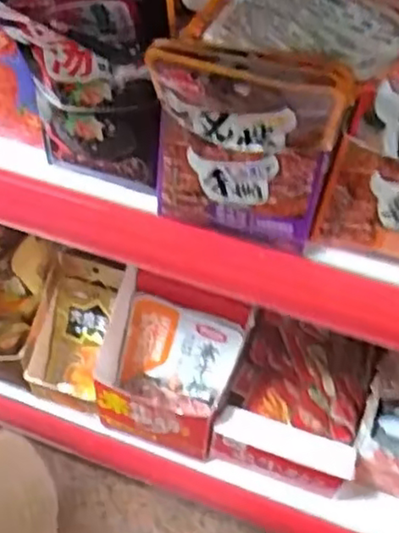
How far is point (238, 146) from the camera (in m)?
0.353
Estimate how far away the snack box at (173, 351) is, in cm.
64.7
